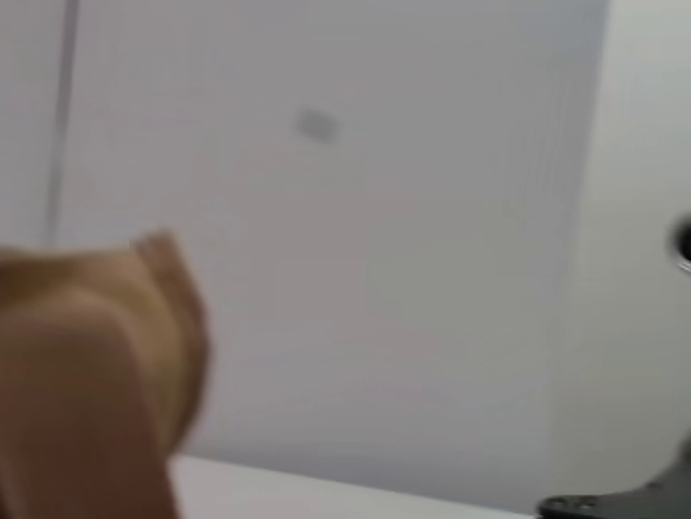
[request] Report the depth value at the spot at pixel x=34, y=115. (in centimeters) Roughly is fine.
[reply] Looks like 83 cm.
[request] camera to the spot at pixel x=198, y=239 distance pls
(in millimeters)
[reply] The camera is 860 mm from the spot at pixel x=198, y=239.
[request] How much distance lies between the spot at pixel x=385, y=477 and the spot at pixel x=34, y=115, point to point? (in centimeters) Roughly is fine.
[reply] It's about 37 cm.
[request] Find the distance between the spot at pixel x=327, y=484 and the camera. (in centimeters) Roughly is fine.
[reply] That's 82 cm.
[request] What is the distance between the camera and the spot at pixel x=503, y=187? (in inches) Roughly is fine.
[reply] Around 32 in.
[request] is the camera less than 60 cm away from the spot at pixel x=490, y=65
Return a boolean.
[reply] false
